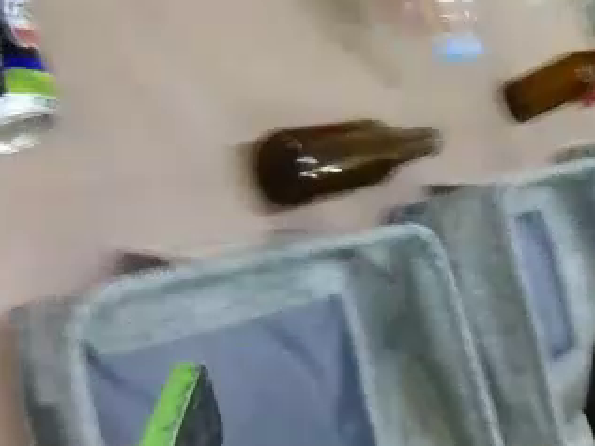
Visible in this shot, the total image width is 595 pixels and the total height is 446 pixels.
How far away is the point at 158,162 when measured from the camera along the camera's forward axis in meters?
0.433

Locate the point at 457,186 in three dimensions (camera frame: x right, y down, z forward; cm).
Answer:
(14.8, -3.3, 61.8)

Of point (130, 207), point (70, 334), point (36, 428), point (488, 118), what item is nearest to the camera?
point (70, 334)

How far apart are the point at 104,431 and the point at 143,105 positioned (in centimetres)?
21.0

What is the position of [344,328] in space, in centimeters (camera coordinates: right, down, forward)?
(3.4, 7.7, 49.0)

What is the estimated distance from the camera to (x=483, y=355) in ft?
1.650

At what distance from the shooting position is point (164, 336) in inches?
15.39

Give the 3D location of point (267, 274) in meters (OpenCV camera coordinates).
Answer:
(-0.020, 0.034, 0.445)

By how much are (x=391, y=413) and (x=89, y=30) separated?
13.54 inches

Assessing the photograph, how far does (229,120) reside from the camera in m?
0.484

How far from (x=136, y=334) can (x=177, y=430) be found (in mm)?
272

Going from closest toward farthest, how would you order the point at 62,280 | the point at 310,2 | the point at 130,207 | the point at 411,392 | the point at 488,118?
the point at 62,280 < the point at 130,207 < the point at 411,392 < the point at 310,2 < the point at 488,118

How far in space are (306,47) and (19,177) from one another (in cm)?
28.8

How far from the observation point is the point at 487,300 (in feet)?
1.638

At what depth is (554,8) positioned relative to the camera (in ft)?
3.336

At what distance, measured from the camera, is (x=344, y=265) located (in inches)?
19.33

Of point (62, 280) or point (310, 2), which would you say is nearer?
point (62, 280)

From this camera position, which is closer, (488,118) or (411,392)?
(411,392)

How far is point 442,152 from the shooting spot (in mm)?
653

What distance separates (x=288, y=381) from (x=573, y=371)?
37.5cm

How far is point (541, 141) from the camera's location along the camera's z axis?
2.678 feet

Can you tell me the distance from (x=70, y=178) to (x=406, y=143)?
0.900ft

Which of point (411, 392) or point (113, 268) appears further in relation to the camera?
point (411, 392)
